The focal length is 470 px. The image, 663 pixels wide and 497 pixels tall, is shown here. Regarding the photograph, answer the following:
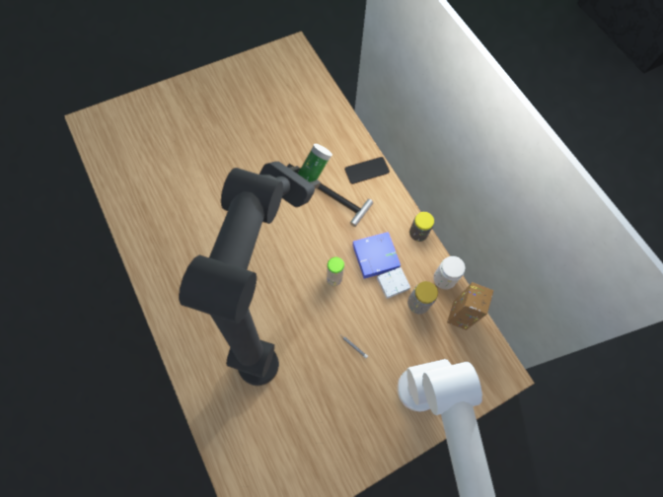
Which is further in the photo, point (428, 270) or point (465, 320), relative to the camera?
point (428, 270)

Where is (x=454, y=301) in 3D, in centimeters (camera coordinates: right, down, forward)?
(39.9, 17.1, 151.6)

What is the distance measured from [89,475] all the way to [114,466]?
11.0 cm

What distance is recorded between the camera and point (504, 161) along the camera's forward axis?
1.615 metres

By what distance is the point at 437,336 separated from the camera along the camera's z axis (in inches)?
58.61

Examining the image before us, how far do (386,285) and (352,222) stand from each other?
0.814 feet

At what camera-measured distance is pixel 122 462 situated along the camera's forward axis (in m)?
2.142

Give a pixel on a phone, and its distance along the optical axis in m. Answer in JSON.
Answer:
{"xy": [366, 170], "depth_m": 1.706}

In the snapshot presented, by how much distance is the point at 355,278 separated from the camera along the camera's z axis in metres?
1.556

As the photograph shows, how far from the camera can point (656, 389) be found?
7.589ft

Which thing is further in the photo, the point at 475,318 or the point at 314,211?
the point at 314,211

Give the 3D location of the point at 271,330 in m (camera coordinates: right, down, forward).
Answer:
(-0.186, 0.258, 1.484)

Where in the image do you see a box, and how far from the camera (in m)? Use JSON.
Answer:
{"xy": [393, 283], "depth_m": 1.524}

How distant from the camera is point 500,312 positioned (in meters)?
2.126

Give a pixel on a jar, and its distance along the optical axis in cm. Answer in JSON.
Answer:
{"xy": [422, 297], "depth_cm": 140.3}

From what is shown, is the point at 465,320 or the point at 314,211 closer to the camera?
the point at 465,320

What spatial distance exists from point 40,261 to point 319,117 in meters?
1.706

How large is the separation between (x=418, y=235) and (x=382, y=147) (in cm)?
110.1

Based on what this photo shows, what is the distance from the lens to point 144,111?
178.5 cm

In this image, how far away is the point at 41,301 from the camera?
2.413 meters
